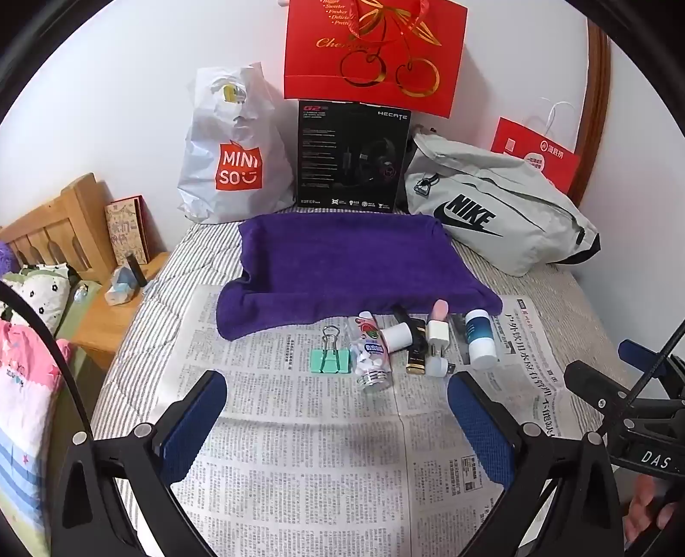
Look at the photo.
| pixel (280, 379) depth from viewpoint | 11 inches |
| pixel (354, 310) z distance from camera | 13 inches |
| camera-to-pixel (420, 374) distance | 11 inches |
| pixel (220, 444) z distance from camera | 8 inches |
